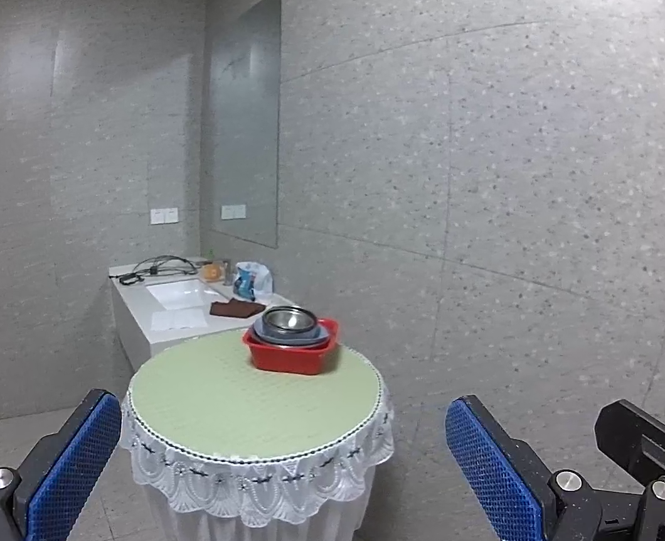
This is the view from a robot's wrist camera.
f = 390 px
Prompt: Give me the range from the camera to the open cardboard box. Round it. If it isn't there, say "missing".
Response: missing

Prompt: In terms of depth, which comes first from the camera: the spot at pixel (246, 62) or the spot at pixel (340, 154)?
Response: The spot at pixel (340, 154)

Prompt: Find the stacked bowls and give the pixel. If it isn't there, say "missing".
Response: (288, 327)

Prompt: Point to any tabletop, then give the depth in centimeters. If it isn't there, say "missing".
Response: (231, 397), 79 centimeters

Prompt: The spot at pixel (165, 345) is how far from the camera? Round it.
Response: 120 centimeters

